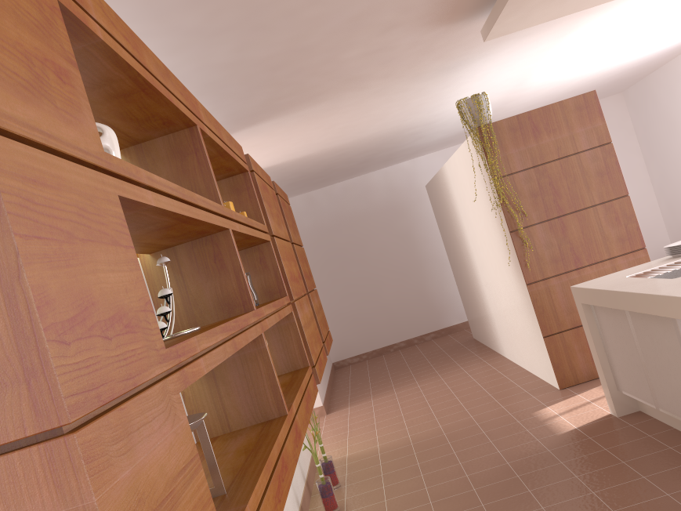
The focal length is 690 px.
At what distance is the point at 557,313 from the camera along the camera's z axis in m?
5.04

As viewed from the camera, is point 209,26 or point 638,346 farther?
point 638,346

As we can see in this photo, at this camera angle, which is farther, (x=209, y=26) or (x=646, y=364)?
(x=646, y=364)

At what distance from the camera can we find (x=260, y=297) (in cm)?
322

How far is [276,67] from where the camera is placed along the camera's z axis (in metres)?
3.89

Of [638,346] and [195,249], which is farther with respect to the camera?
[638,346]

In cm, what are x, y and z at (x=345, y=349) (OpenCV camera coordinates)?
(8, 132, 978)

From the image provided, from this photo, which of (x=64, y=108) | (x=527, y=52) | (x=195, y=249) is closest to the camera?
(x=64, y=108)

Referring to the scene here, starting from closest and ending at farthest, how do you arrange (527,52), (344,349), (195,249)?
(195,249), (527,52), (344,349)

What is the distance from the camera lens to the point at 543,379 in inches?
216

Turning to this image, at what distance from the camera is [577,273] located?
16.5 ft

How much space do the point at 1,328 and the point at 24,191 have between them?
0.16 m

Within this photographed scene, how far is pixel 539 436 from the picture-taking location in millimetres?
4160

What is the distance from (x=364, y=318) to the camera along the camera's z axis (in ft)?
32.1

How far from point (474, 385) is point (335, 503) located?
244 centimetres

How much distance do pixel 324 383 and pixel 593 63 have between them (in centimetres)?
430

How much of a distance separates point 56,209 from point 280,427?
1.26m

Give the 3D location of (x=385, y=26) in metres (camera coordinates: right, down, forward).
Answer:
(0.25, -1.25, 3.79)

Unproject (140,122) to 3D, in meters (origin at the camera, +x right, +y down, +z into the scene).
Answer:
(-0.56, -0.37, 1.96)

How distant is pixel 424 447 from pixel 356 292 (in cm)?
518

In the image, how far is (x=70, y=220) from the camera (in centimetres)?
91

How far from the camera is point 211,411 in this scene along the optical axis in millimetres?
2158

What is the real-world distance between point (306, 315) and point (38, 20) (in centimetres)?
288
